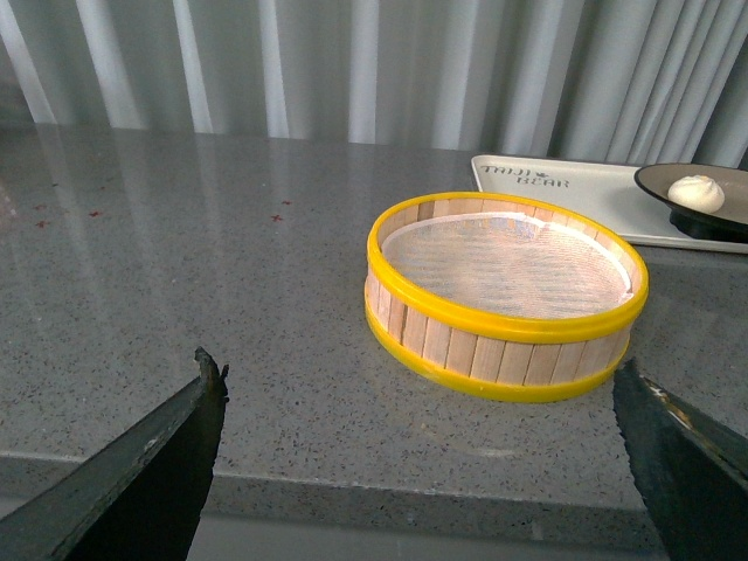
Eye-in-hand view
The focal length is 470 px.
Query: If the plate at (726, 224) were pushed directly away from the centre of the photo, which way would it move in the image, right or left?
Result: Right.
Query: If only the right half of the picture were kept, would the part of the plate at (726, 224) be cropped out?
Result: No.
